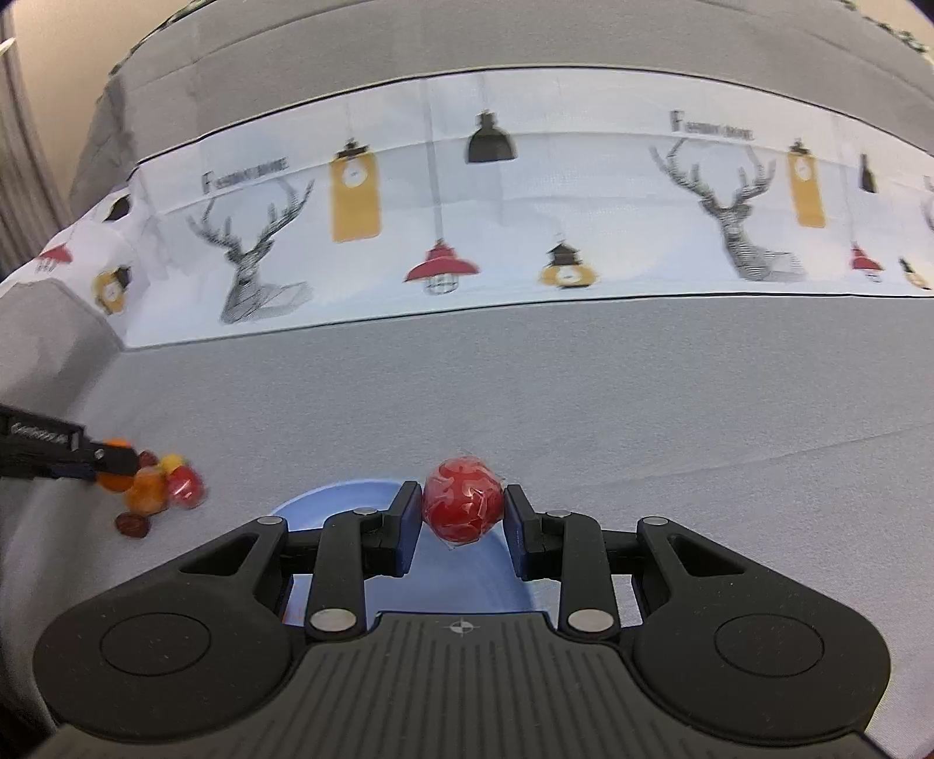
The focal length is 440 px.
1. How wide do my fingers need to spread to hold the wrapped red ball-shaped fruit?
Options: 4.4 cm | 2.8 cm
2.8 cm
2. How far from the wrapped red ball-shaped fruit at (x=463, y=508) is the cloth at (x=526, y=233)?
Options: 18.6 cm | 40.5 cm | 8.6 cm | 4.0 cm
40.5 cm
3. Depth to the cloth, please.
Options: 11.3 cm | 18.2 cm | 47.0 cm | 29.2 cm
47.0 cm
